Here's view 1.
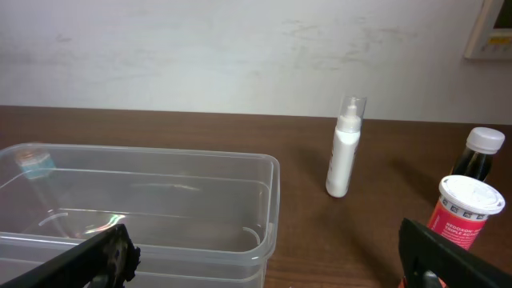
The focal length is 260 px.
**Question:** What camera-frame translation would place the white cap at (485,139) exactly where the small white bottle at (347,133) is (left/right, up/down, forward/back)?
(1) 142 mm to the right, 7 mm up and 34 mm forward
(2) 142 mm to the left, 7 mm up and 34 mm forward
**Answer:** (2) 142 mm to the left, 7 mm up and 34 mm forward

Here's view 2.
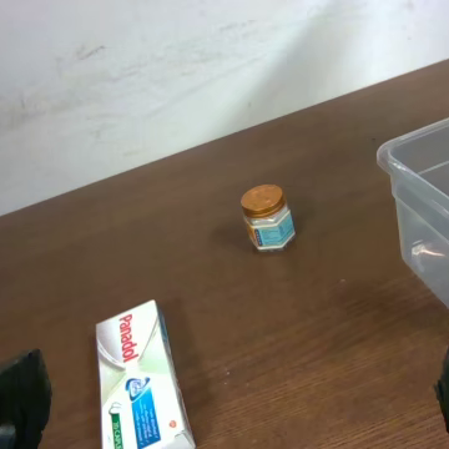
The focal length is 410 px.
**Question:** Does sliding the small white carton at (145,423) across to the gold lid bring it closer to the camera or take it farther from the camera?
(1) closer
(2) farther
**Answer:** (2) farther

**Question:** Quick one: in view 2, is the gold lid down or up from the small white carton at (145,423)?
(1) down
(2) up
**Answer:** (2) up

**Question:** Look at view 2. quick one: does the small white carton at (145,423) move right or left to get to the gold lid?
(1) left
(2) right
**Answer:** (2) right

